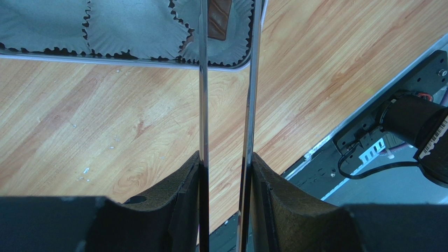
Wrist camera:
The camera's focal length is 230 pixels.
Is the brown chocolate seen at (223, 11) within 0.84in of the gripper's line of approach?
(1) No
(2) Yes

(1) No

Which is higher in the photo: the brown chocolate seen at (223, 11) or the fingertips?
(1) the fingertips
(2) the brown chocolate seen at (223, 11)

(2) the brown chocolate seen at (223, 11)

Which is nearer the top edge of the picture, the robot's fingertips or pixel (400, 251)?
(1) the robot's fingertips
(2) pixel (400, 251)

(1) the robot's fingertips

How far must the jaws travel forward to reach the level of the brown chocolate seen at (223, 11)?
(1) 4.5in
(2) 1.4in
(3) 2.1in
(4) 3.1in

(1) 4.5in

